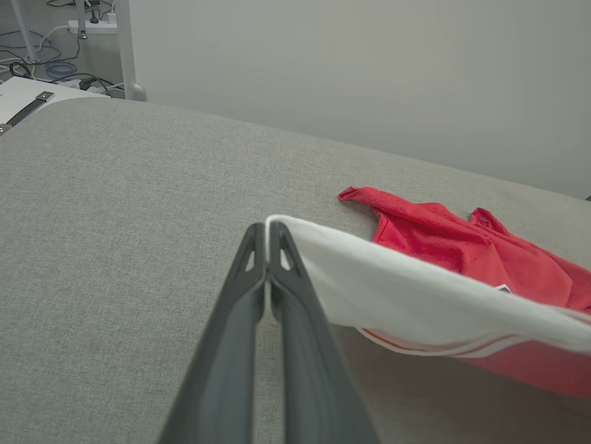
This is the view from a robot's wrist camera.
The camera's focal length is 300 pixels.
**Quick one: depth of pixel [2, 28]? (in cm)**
106.3 centimeters

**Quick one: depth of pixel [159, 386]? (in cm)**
19.5 centimeters

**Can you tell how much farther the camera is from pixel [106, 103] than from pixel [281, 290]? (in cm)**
31.3 centimeters

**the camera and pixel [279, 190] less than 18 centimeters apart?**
no

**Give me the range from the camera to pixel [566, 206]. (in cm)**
54.5 centimeters

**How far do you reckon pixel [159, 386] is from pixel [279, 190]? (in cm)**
22.3 centimeters

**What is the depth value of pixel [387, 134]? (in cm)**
69.6 centimeters

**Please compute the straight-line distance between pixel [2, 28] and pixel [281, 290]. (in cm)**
180.9 centimeters

